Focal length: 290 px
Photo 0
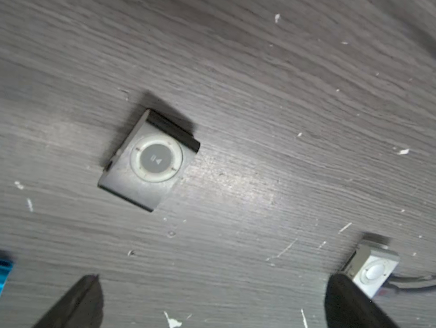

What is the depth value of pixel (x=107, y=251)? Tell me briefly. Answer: About 16.1 cm from the camera.
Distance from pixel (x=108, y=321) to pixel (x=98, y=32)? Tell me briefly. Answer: It comes to 16.0 cm.
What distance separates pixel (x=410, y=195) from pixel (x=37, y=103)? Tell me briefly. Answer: Roughly 21.8 cm.
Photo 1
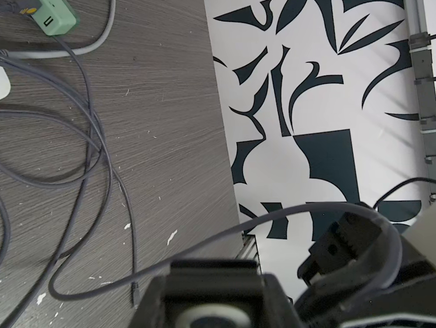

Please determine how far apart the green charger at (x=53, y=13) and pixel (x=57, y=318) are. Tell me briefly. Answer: ~31.9 cm
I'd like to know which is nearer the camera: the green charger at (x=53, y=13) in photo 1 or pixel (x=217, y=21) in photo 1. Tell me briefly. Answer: the green charger at (x=53, y=13) in photo 1
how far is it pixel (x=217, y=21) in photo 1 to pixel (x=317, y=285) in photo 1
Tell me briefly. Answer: They're about 78.2 cm apart.
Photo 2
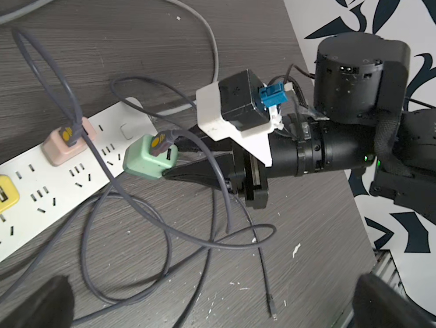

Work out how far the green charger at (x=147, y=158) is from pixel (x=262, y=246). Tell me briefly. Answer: 31.6 cm
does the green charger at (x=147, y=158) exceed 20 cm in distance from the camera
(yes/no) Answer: Yes
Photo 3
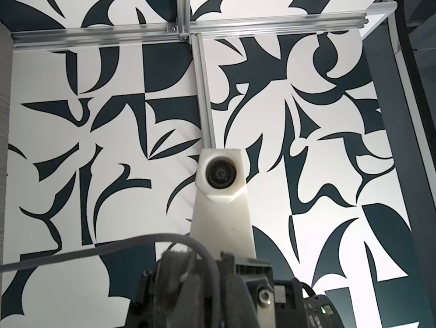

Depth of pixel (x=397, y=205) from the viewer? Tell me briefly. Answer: Roughly 77.4 cm from the viewpoint.
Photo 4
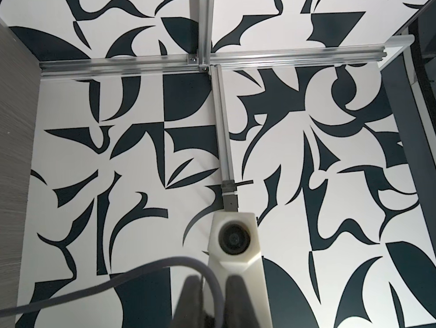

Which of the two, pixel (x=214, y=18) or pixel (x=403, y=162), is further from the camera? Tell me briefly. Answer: That would be pixel (x=403, y=162).
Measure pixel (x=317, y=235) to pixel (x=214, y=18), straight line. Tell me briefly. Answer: I get 54.1 cm.
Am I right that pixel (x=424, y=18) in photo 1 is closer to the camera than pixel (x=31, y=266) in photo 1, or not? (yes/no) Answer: No
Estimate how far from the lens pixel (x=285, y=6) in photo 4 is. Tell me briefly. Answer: Depth: 63.5 cm.
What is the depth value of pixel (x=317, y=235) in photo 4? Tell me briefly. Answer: Around 73.8 cm.
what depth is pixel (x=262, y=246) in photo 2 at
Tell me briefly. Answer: About 52.8 cm.
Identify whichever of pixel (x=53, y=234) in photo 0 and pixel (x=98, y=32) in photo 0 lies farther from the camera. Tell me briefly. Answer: That would be pixel (x=53, y=234) in photo 0.
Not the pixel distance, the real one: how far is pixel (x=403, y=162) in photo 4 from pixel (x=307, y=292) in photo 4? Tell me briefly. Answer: About 40.1 cm, straight-line.
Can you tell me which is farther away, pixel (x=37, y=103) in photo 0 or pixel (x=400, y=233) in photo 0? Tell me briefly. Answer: It would be pixel (x=400, y=233) in photo 0.
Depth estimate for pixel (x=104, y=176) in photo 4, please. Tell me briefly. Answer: Somewhere near 72.7 cm.
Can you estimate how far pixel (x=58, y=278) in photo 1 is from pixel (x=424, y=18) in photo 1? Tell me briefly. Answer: 75.0 cm or so.
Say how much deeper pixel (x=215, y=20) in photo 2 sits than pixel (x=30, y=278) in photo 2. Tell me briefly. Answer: 27.3 cm farther.
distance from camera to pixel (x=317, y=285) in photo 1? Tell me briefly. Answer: It's 11.6 cm away.
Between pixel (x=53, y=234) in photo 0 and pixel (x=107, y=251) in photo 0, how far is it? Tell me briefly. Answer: Roughly 2.9 cm in a straight line.
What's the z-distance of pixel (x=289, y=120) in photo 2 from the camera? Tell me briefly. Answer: Roughly 28.2 cm.
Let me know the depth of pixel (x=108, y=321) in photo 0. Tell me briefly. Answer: Estimated at 18.8 cm.
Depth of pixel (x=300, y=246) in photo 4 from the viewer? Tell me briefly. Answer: About 72.9 cm from the camera.
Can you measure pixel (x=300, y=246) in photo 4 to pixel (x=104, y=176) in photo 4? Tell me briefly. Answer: Around 49.9 cm.
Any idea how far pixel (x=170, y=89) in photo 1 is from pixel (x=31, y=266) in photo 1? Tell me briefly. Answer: I'd say 36.0 cm.
